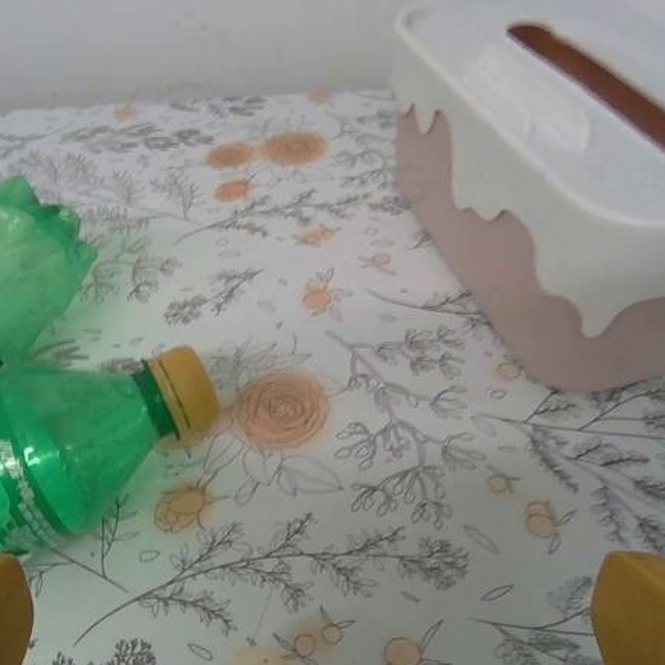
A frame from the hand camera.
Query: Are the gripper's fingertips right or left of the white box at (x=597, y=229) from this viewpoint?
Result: left
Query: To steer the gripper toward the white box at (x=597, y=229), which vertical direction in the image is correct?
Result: up
